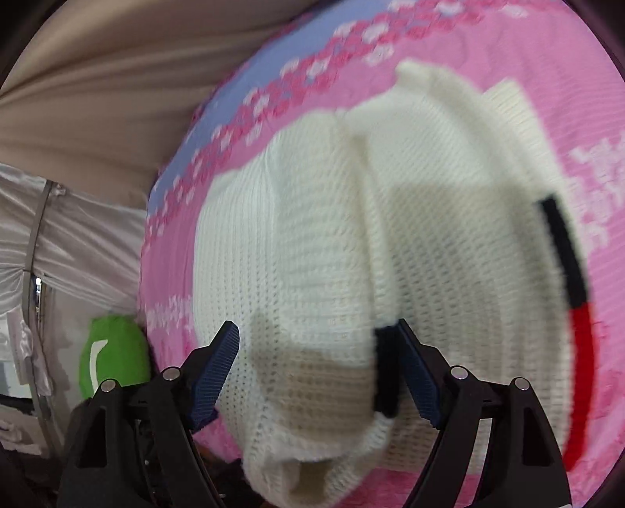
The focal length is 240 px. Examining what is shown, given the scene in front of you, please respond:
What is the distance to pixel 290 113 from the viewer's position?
25.6 centimetres

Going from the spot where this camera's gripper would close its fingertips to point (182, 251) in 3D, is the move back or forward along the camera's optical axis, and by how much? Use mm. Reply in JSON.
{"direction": "forward", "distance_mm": 298}

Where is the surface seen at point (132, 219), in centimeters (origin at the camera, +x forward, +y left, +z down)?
(69.0, 65.7, -15.7)

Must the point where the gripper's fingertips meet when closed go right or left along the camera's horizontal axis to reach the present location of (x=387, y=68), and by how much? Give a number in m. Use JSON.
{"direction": "right", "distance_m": 0.072}

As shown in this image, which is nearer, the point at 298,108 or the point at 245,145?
the point at 298,108

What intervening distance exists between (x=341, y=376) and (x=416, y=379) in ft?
0.14

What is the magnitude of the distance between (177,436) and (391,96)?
24.7 cm

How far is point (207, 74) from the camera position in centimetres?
40.9

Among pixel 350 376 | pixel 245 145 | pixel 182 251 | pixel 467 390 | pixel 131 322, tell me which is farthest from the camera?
pixel 131 322

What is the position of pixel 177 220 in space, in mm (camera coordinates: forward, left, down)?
(470, 301, -93)

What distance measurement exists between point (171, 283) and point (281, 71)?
459 mm

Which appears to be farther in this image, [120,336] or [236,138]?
[120,336]

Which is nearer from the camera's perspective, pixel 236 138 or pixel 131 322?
pixel 236 138

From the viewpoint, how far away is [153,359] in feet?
1.84

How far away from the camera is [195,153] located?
0.45 metres

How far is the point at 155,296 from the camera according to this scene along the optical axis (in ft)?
1.80

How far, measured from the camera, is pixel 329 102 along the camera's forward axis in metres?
0.21

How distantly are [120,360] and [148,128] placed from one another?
2.125ft

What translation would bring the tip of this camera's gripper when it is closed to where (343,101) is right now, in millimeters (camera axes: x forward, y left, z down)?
(72, -30, -197)

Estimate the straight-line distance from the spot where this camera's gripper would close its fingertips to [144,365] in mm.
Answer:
609

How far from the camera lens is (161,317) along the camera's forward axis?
19.77 inches

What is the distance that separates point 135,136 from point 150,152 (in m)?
0.09

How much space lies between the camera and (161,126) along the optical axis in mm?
522

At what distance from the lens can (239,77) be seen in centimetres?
38.9

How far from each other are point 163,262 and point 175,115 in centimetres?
42.0

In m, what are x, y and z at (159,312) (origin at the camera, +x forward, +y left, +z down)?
(0.513, 0.387, 0.127)

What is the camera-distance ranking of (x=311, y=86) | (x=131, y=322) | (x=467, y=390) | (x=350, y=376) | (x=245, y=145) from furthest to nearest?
(x=131, y=322) > (x=245, y=145) > (x=311, y=86) > (x=350, y=376) > (x=467, y=390)
